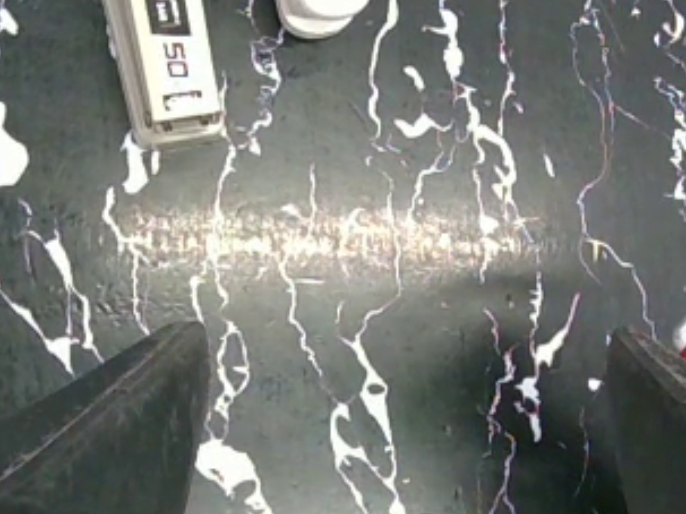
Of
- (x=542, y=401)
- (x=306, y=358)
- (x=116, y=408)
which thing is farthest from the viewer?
(x=542, y=401)

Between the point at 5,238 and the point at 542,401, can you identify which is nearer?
the point at 5,238

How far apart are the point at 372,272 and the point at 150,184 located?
0.091 m

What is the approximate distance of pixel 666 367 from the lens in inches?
4.62

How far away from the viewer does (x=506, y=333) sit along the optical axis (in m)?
0.365

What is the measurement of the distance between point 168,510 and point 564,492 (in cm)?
27.1

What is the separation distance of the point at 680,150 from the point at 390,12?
148mm

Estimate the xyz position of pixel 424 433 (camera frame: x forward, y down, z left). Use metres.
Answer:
(0.352, 0.070, -0.033)

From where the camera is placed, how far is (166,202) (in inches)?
13.14

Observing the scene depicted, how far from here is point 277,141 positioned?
347mm

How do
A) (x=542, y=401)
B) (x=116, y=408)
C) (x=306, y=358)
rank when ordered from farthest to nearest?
(x=542, y=401) → (x=306, y=358) → (x=116, y=408)

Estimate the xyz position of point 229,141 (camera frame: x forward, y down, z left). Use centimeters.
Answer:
(34.2, -4.4, 4.2)

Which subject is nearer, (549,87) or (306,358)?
(306,358)

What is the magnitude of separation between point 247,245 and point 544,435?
0.476 feet

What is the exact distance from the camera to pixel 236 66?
34.5 cm

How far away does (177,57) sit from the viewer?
301mm

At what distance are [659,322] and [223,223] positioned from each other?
0.642ft

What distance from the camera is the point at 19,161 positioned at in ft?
1.056

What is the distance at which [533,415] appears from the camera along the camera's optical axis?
0.364 metres

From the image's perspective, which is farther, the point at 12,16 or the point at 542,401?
the point at 542,401

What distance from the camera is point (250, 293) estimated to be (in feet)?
1.112

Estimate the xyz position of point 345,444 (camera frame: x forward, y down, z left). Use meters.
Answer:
(0.343, 0.072, -0.001)
